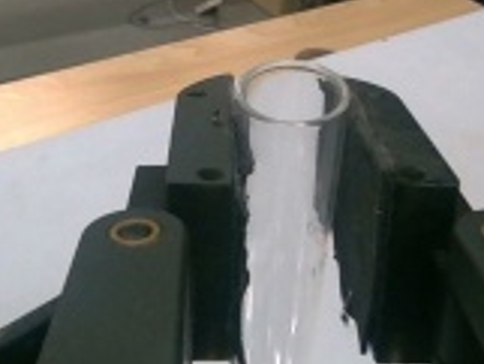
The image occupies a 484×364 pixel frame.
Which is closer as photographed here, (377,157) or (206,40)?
(377,157)

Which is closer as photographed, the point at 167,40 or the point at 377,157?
the point at 377,157

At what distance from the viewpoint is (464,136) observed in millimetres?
472

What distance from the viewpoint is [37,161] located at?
15.60 inches

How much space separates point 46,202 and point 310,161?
0.985 feet

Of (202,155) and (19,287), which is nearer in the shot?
(202,155)

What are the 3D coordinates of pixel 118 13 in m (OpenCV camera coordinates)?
(-0.392, -0.535, 2.021)

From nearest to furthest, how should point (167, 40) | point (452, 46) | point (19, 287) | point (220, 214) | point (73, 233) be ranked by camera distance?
point (220, 214) < point (19, 287) < point (73, 233) < point (452, 46) < point (167, 40)

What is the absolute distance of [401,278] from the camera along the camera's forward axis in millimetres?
84

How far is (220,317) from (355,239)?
0.021 metres

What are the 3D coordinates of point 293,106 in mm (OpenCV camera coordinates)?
(8, -12, 105)

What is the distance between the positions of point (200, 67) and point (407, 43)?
185mm

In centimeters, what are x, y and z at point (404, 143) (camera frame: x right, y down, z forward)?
(2.2, -0.5, 8.8)

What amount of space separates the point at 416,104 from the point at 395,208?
43.6cm

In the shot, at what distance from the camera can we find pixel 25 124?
0.453 metres

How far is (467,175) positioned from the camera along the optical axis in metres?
0.437

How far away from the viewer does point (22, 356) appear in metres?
0.072

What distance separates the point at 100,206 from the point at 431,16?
44.1cm

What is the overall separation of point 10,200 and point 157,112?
0.406 feet

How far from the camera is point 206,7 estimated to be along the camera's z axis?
2106 millimetres

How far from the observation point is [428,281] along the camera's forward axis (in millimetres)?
84

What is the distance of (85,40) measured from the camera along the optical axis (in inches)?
73.40

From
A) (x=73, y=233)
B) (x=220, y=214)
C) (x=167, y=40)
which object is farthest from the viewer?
(x=167, y=40)
